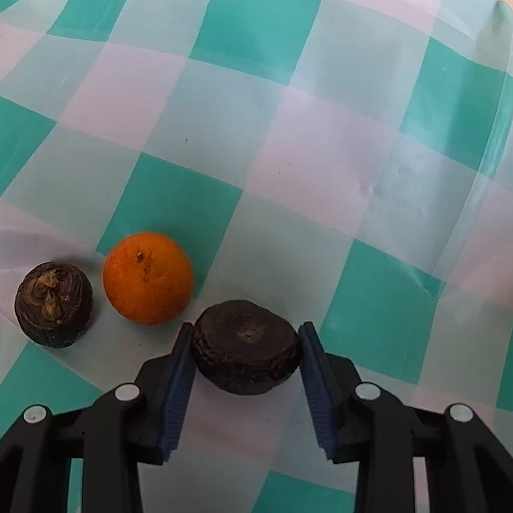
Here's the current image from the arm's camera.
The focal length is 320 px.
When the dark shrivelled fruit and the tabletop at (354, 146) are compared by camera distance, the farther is the tabletop.
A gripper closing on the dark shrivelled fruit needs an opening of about 3.8 centimeters.
